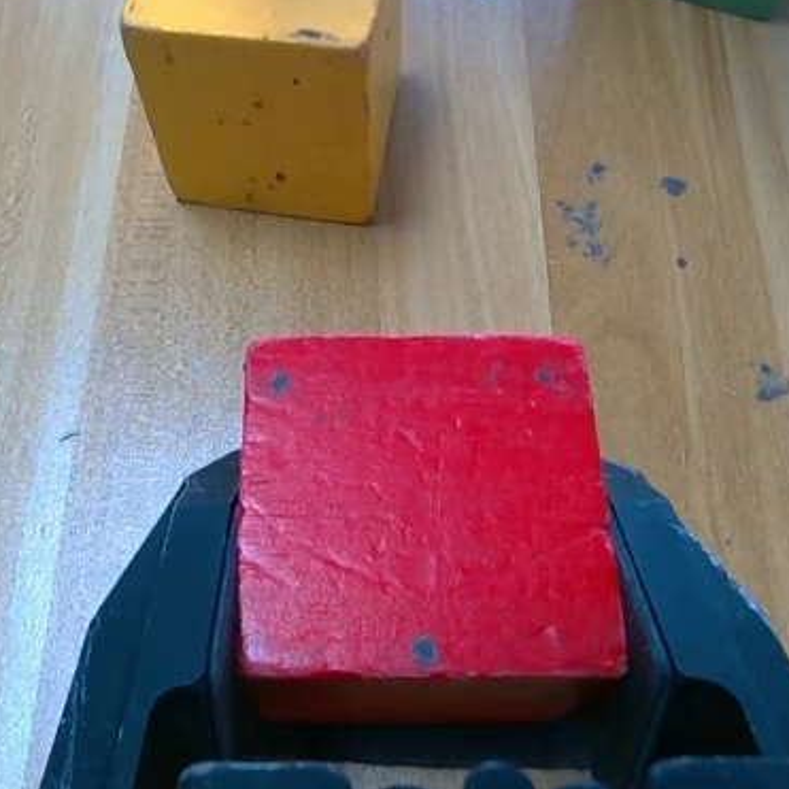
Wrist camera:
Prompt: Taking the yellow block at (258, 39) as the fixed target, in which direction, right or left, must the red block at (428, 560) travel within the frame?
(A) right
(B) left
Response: B

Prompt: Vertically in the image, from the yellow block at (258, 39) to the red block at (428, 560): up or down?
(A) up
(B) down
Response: B

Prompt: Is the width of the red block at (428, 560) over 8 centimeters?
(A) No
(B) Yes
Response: A

